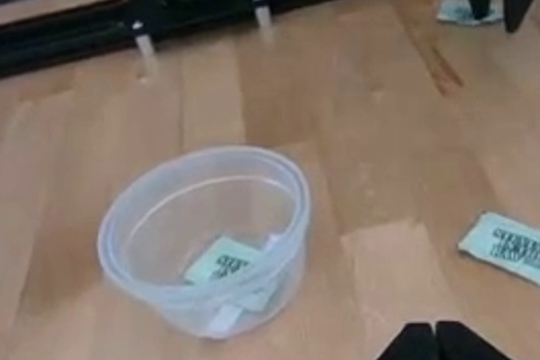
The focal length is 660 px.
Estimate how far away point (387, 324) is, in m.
0.324
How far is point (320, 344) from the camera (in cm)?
32.1
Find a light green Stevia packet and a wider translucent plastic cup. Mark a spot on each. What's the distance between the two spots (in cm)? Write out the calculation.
Light green Stevia packet: pixel (538, 254), depth ≈ 34.1 cm
Wider translucent plastic cup: pixel (226, 193), depth ≈ 36.6 cm
Offset in the image plane ≈ 17.0 cm
Depth offset = 36.6 − 34.1 = 2.5 cm
Total distance = √(offset in the image plane² + depth offset²) = √(17.0² + 2.5²) = 17.2 cm
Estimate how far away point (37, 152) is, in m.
0.481
